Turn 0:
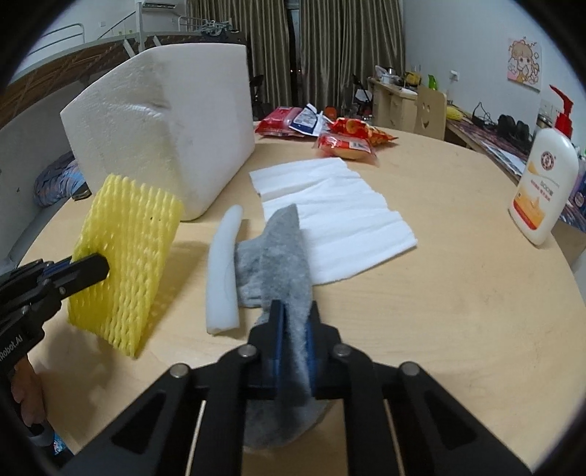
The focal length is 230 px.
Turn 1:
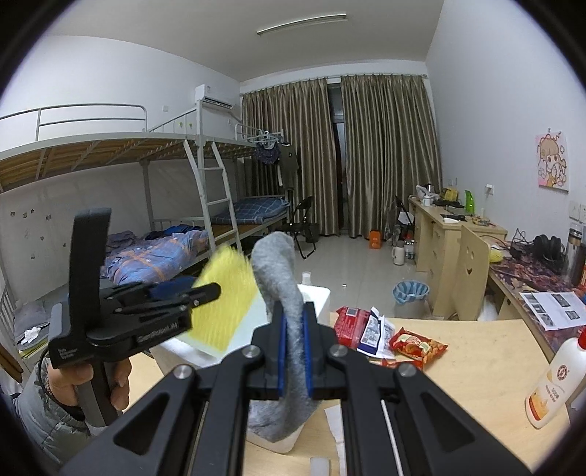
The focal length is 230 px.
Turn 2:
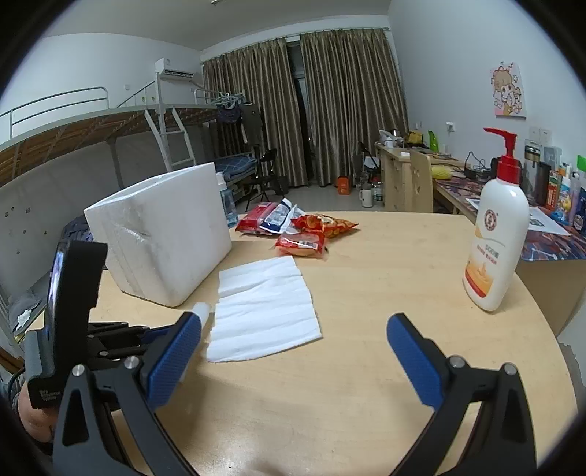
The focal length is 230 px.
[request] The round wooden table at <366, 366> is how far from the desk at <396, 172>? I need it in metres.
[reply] The distance is about 1.704 meters.
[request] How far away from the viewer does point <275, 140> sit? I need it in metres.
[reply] Maybe 3.381 meters.
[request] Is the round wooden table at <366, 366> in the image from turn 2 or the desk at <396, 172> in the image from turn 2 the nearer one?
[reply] It looks like the round wooden table is nearer.
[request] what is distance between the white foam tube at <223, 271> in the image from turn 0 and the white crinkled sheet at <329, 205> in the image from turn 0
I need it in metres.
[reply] Roughly 0.109 meters.
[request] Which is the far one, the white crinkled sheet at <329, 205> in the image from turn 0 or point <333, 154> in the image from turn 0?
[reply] Looks like point <333, 154> in the image from turn 0.
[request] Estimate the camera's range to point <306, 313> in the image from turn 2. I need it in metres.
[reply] I'd estimate 0.234 meters.
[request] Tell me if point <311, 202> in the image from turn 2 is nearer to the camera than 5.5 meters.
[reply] Yes
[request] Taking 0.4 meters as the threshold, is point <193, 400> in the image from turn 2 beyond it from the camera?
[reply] No
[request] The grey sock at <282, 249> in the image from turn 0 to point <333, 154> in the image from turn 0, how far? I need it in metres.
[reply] Best guess: 0.189 meters.
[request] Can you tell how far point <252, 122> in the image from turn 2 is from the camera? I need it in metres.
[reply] Its depth is about 3.060 meters.
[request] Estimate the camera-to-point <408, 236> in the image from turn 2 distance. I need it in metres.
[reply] Somewhere near 0.360 meters.
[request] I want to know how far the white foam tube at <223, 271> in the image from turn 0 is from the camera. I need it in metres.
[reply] It's 0.134 meters away.
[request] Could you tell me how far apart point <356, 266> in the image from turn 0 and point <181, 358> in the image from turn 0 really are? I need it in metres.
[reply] Estimated: 0.129 meters.
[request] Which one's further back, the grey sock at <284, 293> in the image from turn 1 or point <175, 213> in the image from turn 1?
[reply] Probably point <175, 213> in the image from turn 1.
